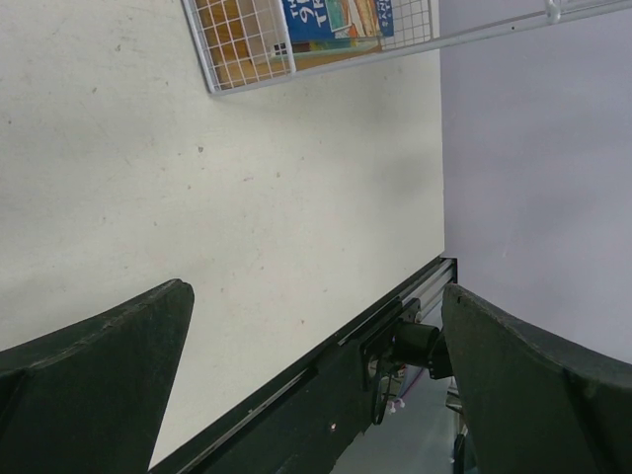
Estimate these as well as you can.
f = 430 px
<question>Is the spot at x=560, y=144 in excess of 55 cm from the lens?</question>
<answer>Yep</answer>
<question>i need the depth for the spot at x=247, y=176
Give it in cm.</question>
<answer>37.6 cm</answer>
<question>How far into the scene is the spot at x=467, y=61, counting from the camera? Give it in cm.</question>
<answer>76.6 cm</answer>
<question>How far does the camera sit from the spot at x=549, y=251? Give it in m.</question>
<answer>0.761 m</answer>
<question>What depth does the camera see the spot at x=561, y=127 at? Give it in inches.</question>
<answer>27.9 in</answer>
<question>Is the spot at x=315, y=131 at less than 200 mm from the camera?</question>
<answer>Nope</answer>
